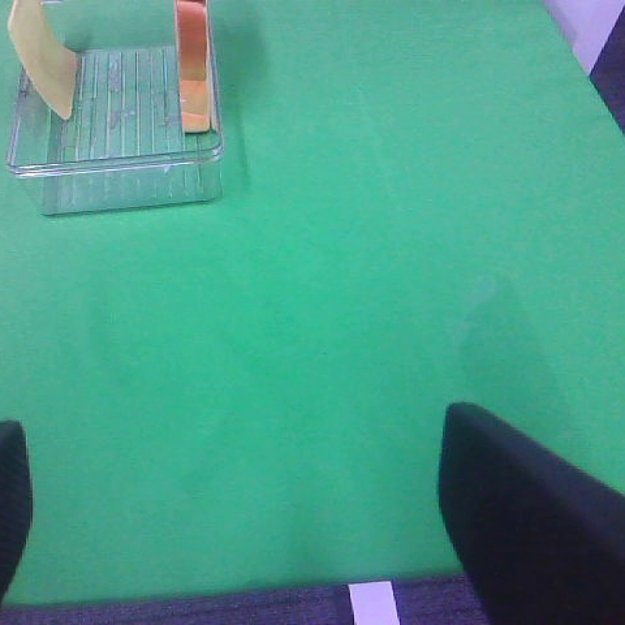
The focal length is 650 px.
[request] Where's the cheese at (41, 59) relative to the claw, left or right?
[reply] left
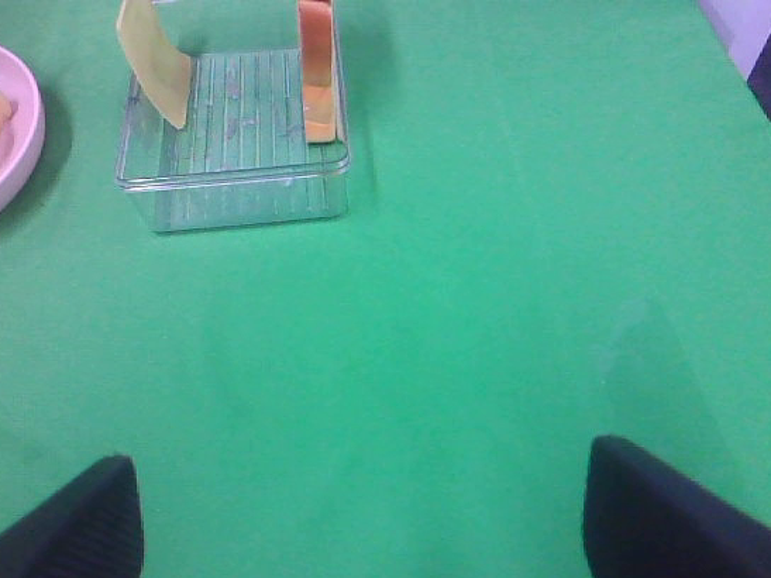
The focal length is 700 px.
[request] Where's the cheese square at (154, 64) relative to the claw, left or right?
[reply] left
